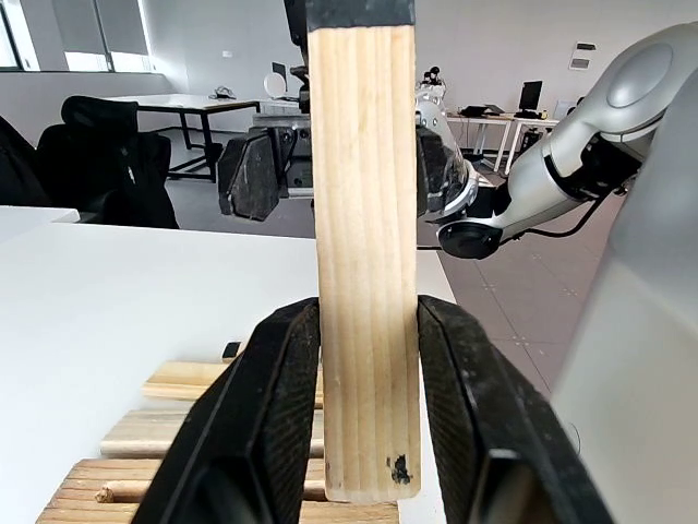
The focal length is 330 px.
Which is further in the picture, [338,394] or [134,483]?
[134,483]

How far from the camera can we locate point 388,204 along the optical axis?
0.09 metres

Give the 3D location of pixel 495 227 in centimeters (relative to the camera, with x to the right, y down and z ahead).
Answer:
(15.0, -6.0, 36.2)

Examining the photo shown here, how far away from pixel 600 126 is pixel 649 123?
0.03 m

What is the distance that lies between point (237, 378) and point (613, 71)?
1.135 ft

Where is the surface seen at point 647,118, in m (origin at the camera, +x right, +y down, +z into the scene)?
(0.205, -0.117, 0.233)

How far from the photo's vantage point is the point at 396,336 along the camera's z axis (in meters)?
0.09

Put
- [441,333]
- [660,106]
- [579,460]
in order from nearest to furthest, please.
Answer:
[579,460]
[441,333]
[660,106]

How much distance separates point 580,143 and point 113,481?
45.3cm

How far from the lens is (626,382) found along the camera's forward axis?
0.568 feet

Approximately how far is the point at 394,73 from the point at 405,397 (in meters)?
0.09

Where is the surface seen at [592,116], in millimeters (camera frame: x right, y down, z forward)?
(189, -135, 267)

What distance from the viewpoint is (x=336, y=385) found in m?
0.09

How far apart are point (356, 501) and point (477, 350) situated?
0.06 meters

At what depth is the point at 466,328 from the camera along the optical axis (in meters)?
0.07

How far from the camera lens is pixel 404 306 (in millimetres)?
92

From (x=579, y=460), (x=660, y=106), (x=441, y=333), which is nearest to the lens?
(x=579, y=460)

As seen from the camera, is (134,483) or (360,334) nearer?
(360,334)

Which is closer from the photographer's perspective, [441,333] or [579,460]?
[579,460]

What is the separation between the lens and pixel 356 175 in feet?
0.30

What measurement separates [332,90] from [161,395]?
12.89 inches

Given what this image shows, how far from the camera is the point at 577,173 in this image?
297mm

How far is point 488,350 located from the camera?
0.07m
